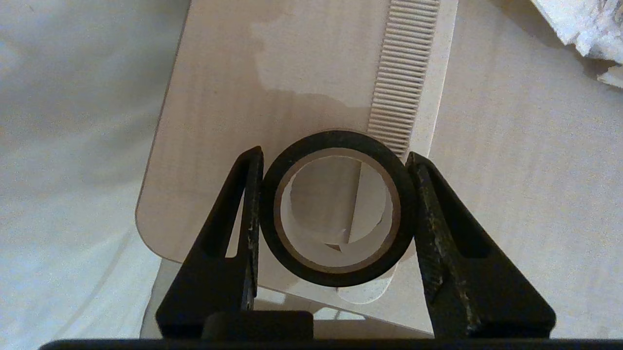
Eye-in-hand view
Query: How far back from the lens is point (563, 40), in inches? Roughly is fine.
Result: Roughly 4 in
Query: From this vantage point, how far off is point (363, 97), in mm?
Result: Roughly 132 mm
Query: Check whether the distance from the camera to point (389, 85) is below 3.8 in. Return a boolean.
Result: False
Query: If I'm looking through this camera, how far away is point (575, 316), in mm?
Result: Roughly 148 mm
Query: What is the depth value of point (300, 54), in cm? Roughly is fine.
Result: Roughly 13 cm
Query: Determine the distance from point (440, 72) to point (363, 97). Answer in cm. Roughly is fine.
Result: Roughly 3 cm
